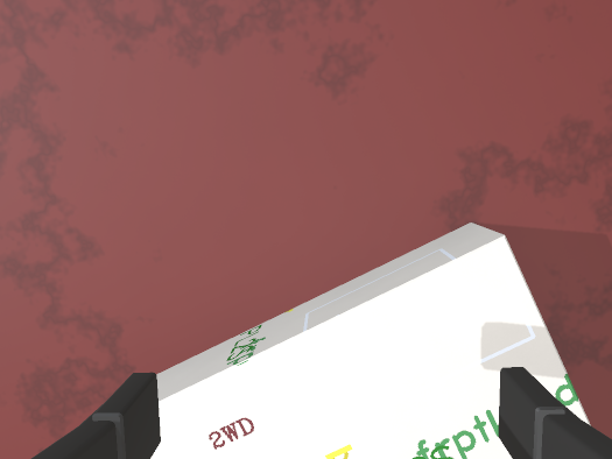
- range to the box @ (357, 401) (centimeters): 23.4
- camera-to-point at (399, 237) distance (centimeters): 28.1
- the point at (85, 214) depth from viewpoint (centimeters): 28.6
- depth to the point at (480, 163) (centimeters): 27.5
- the point at (522, 44) depth from viewpoint (centimeters): 26.7
- range to the point at (366, 289) (centimeters): 24.9
